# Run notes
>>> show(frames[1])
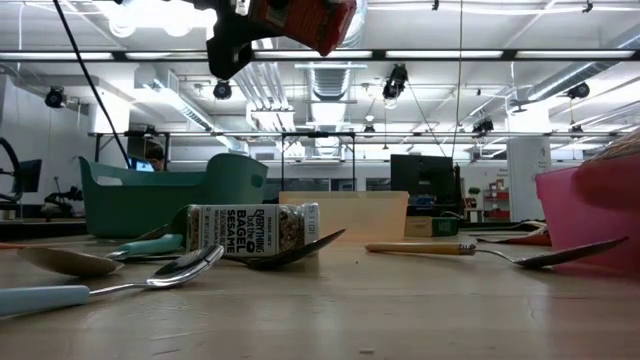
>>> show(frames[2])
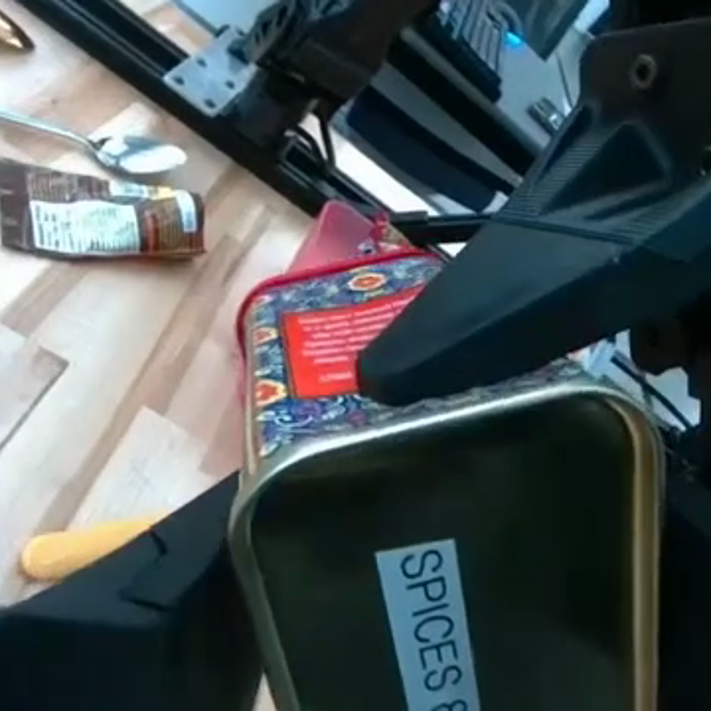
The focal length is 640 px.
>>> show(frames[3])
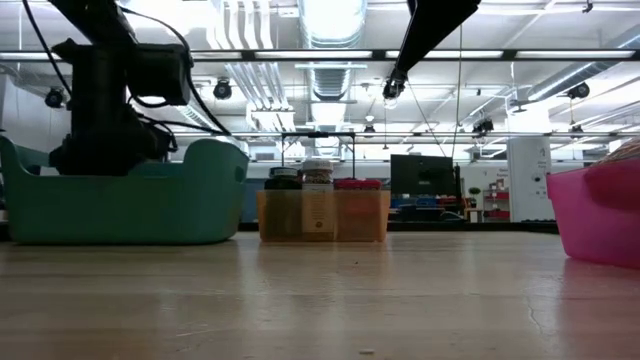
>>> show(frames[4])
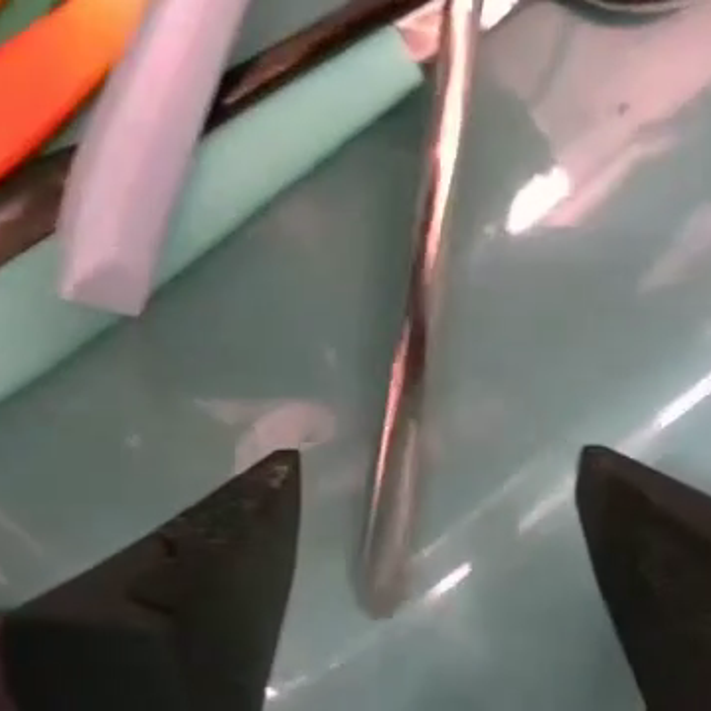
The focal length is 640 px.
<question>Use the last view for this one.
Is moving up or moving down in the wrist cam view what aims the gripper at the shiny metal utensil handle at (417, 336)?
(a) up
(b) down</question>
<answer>(a)</answer>
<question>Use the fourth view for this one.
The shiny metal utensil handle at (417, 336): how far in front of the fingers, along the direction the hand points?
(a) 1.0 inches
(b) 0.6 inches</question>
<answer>(a)</answer>
